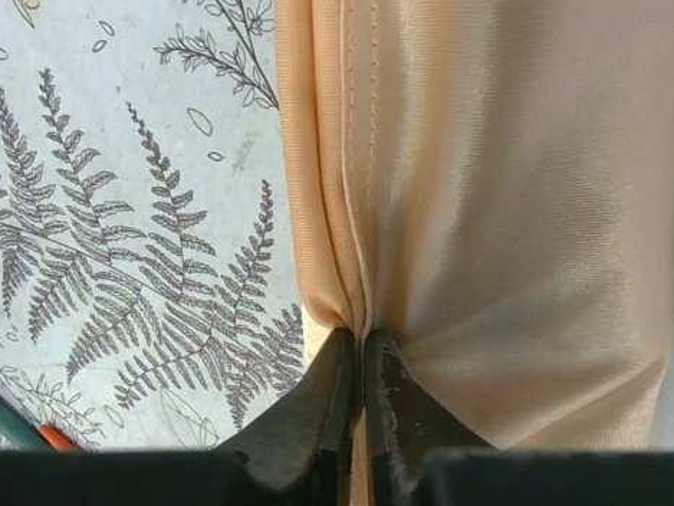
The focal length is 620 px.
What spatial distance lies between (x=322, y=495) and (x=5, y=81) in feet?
0.522

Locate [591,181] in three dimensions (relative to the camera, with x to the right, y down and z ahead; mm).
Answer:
(54, -15, 130)

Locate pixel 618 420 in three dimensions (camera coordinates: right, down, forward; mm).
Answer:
(68, 40, 146)

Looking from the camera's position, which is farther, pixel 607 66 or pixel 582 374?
pixel 582 374

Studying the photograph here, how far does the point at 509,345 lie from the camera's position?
0.490 feet

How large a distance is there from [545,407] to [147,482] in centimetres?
13.7

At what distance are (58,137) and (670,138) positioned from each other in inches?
6.13

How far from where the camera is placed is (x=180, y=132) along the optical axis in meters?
0.161

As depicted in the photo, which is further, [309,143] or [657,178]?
[309,143]

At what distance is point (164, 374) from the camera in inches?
7.57

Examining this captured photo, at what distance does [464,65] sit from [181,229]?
8.6 centimetres

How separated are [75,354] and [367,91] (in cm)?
13.3

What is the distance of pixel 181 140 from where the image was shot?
0.529 feet

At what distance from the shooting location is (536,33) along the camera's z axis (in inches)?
5.04

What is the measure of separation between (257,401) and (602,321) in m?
0.097

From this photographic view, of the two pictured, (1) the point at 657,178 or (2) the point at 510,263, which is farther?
(2) the point at 510,263

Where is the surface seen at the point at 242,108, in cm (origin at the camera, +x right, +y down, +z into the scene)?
(-2.3, -3.5, 15.1)

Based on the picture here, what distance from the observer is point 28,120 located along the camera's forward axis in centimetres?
18.1

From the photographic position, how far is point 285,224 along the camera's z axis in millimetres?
156

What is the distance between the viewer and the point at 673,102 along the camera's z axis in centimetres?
11.6

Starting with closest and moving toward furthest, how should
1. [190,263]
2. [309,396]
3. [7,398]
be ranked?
[309,396] < [190,263] < [7,398]

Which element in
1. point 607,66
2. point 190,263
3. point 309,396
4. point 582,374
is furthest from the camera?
point 190,263

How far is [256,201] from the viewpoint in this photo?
0.158m
